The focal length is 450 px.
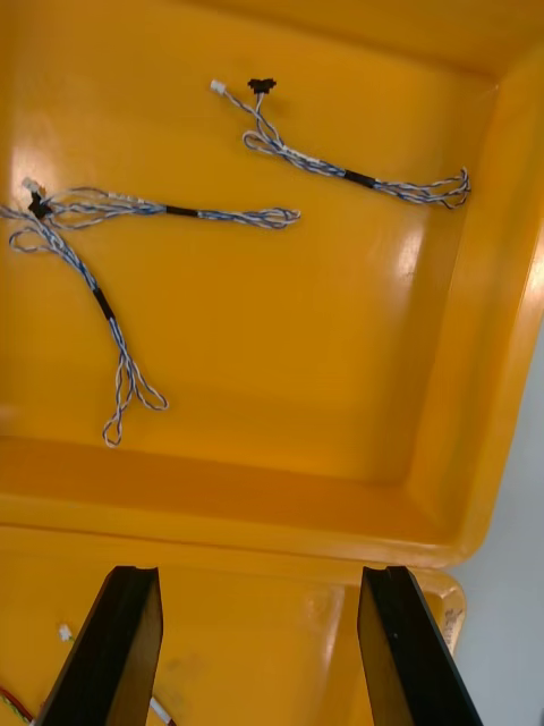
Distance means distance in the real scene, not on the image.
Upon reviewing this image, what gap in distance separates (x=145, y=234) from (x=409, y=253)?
0.538ft

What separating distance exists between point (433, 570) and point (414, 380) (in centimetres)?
11.6

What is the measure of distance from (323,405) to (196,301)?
0.346 ft

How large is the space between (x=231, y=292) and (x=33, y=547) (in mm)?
175

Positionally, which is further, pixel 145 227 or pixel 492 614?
pixel 492 614

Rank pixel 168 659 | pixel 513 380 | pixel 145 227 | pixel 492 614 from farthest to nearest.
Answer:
pixel 492 614 → pixel 168 659 → pixel 145 227 → pixel 513 380

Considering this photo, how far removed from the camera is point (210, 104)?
257mm

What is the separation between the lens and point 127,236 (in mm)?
263

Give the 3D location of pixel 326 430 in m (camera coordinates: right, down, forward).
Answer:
(0.043, 0.045, 0.297)

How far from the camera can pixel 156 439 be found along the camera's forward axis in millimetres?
285

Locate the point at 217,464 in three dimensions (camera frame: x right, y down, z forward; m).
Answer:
(-0.029, 0.066, 0.291)

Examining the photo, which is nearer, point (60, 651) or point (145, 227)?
point (145, 227)

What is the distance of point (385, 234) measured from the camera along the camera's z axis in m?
0.280

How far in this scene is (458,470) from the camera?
260mm

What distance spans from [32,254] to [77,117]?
0.082 m

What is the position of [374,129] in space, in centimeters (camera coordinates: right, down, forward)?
(6.8, -14.1, 26.9)

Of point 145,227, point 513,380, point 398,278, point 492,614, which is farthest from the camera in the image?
point 492,614

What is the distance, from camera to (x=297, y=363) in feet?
0.942

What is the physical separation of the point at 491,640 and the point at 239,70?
43.3cm

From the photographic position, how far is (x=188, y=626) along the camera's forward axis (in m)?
0.309

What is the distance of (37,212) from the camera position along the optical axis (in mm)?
253

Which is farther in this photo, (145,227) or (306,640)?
(306,640)

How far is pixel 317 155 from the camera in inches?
10.54
